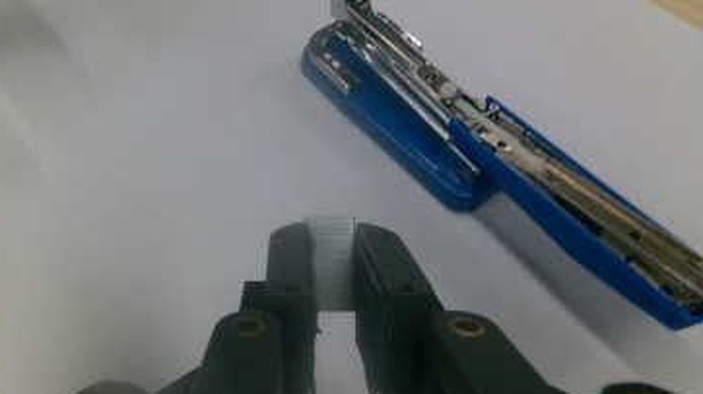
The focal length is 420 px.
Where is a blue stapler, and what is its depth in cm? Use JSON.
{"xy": [468, 148], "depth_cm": 18.8}
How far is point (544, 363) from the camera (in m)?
0.169
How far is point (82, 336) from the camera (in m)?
0.185
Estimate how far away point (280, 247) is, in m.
0.093
